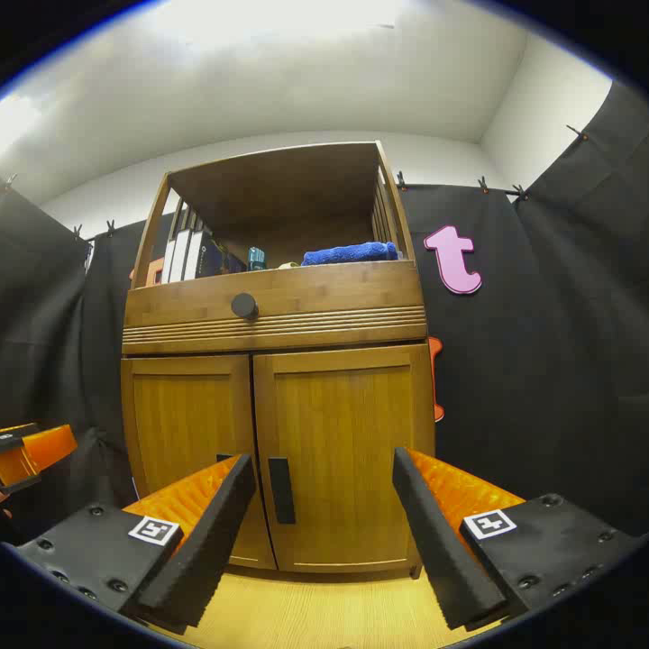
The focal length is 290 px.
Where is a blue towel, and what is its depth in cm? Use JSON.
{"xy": [373, 251], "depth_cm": 49.9}
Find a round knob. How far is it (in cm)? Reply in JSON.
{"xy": [245, 307], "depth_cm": 42.7}
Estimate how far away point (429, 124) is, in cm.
171.7
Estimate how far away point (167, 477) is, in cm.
41.5
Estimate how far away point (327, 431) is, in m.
0.413
